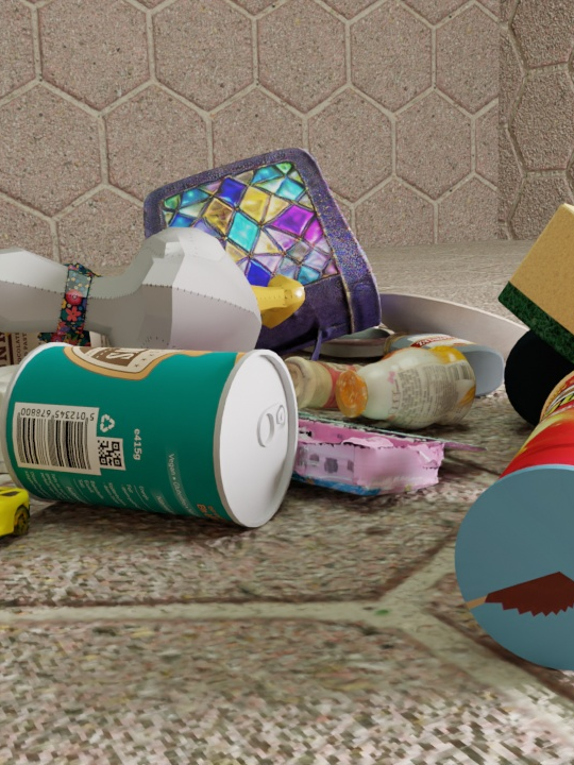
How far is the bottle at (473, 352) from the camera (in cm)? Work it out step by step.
Edges: (393, 336), (500, 386)
True span ~ 11.3 cm
Span in the image = sqrt((500 - 393)**2 + (386 - 336)**2) = 118 px
Focal length ~ 980 px
Depth = focal length * true span / span in the image = 980 * 11.3 / 118 = 93.8 cm
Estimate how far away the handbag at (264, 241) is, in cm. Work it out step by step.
Edges: (224, 165), (293, 352)
True span ~ 19.7 cm
Span in the image = sqrt((293 - 224)**2 + (352 - 165)**2) = 199 px
Depth = focal length * true span / span in the image = 980 * 19.7 / 199 = 97.0 cm
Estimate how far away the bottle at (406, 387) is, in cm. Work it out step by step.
Edges: (335, 391), (476, 386)
True span ~ 10.8 cm
Span in the image = sqrt((476 - 335)**2 + (391 - 386)**2) = 141 px
Depth = focal length * true span / span in the image = 980 * 10.8 / 141 = 75.1 cm
